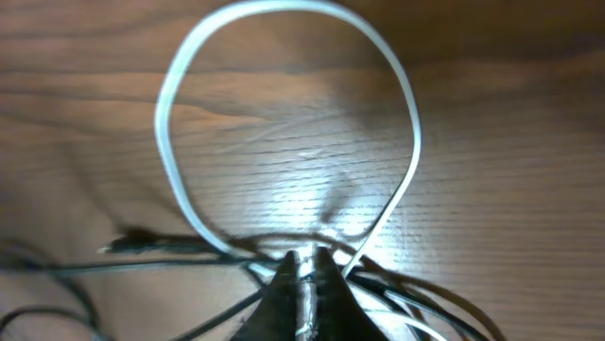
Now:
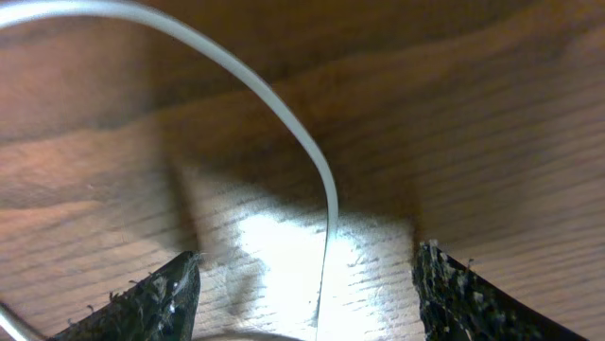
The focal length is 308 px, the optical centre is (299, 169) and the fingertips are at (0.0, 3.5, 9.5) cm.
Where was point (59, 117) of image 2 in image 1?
[263, 61]
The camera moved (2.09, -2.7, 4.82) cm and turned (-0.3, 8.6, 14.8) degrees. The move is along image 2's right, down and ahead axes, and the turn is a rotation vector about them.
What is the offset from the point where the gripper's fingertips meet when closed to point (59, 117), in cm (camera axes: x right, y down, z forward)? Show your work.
Same point in image 1: (263, 61)
Lens distortion: small
Without the rotation = (263, 61) rotated by (0.3, -8.6, -14.8) degrees = (187, 75)
Parallax in x = 187 - 59 = 128 px
Pixels from centre = 187 - 299 = -112 px
Depth = (focal length * move right - pixels from centre * move ahead) / parallax = (308 * 2.09 - (-112) * 4.82) / 128 = (643.72 - (-539.84)) / 128 = 1183.56 / 128 = 9.2 cm
Right of the camera = (x - centre x) * depth / focal length = (59 - 299) * 9.2 / 308 = -7.2 cm
Down from the camera = (y - centre y) * depth / focal length = (117 - 169) * 9.2 / 308 = -1.6 cm
From the fingertips = (right, down, depth) - fingertips = (-7.2, -1.6, 9.2) - (0.0, 3.5, 9.5) = (-7.2, -5.1, -0.3) cm
Is that point where the fingertips would close? no
